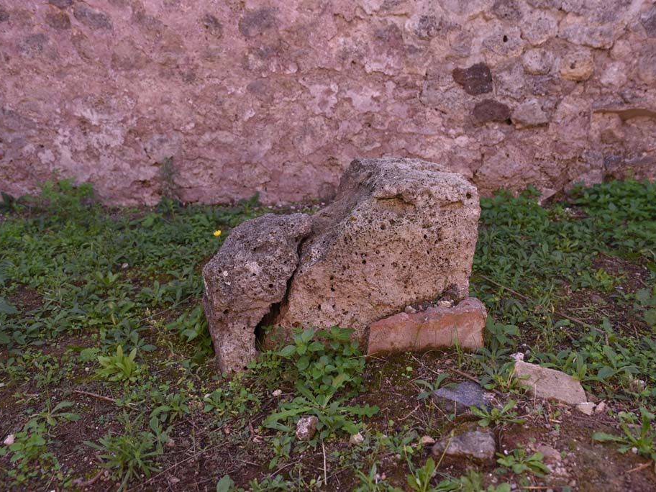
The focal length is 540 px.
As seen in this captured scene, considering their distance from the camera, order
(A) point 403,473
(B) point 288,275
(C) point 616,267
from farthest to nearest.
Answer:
(C) point 616,267
(B) point 288,275
(A) point 403,473

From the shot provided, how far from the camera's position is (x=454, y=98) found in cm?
414

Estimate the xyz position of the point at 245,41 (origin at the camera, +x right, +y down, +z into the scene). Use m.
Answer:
(-0.60, -1.50, 3.98)

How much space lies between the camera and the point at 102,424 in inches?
84.9

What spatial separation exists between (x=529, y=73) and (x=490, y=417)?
3005 mm

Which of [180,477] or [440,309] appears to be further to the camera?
[440,309]

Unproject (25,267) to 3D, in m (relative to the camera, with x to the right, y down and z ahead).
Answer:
(-1.81, 0.13, 3.27)

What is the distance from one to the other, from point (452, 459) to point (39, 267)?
2646 mm

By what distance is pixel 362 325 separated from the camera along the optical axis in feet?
7.97

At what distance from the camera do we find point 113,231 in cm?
377

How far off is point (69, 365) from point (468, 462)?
1.78 meters

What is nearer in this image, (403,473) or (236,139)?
(403,473)

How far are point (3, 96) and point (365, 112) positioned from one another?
2.62m

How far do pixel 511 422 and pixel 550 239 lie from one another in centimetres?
186

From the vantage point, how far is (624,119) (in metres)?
4.19

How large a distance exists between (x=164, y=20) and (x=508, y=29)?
2513mm

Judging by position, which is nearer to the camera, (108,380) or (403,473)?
(403,473)

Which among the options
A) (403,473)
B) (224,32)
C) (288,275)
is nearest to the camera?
(403,473)

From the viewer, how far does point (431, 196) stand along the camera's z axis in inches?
91.5

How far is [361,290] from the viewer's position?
7.76 feet

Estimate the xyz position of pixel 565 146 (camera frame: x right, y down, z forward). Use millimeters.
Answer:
(1870, -786, 4240)

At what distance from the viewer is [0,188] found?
4.13 meters

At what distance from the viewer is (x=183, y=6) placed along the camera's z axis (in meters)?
3.88
